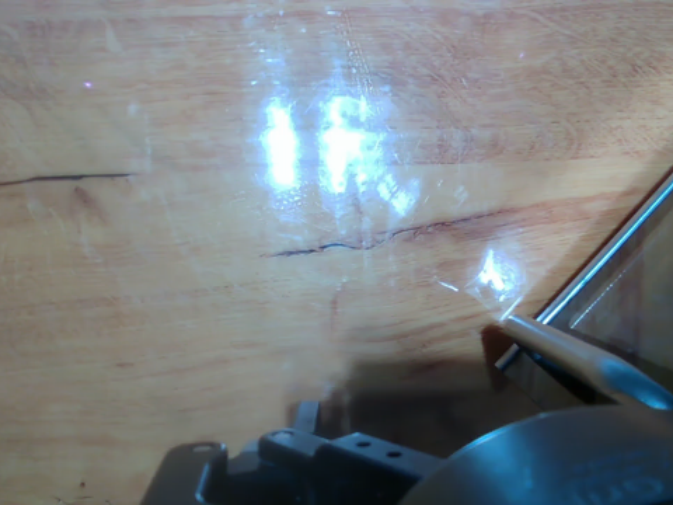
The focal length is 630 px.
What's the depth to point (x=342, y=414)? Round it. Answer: approximately 43 cm
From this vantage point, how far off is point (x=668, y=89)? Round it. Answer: approximately 42 cm
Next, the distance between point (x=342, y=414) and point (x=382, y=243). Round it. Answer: approximately 12 cm
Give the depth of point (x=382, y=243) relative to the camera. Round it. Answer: approximately 43 cm
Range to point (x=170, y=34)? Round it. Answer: approximately 42 cm
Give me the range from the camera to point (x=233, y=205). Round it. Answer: approximately 43 cm
